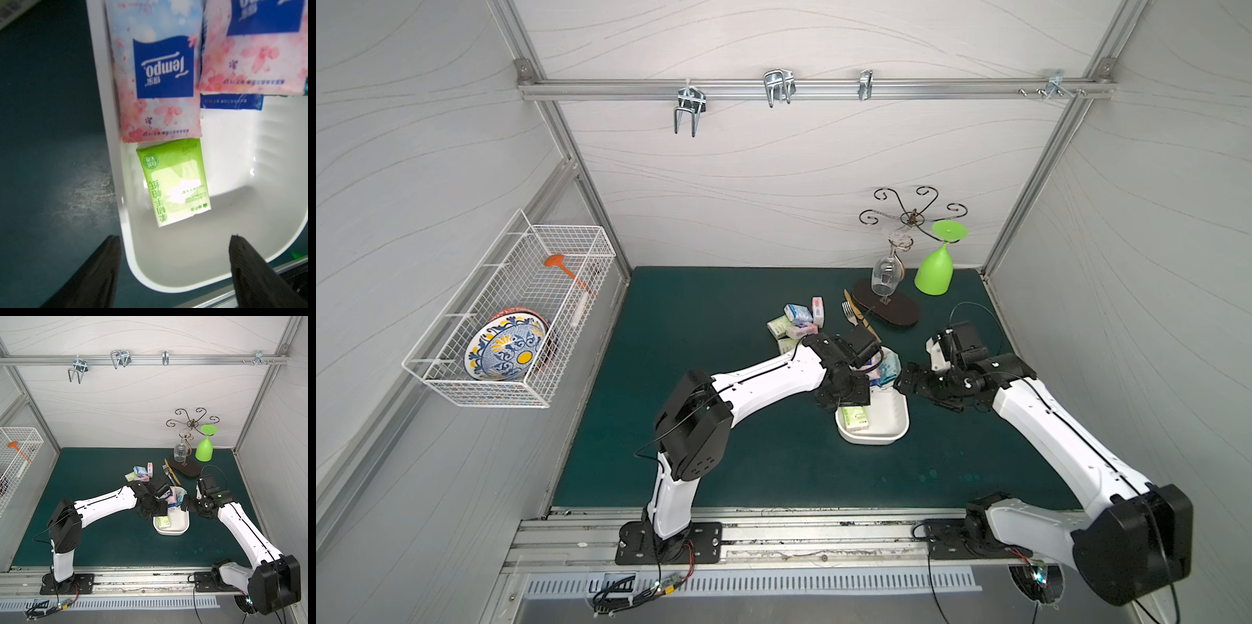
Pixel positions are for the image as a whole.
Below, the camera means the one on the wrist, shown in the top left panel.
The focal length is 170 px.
Getting the TCP in line with the green pack seen at (173, 181) takes 0.2 centimetres to the left and 0.4 centimetres up.
Measured along the approach axis, the fingertips are short of the green pack seen at (173, 181) by 5.2 centimetres.
